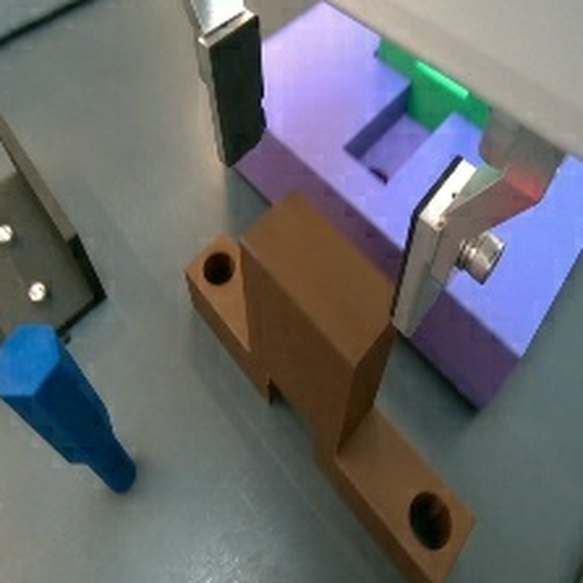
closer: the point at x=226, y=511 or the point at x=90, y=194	the point at x=226, y=511
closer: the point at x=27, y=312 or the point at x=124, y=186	the point at x=27, y=312
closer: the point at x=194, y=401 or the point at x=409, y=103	the point at x=194, y=401
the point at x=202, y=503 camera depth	21.1 cm
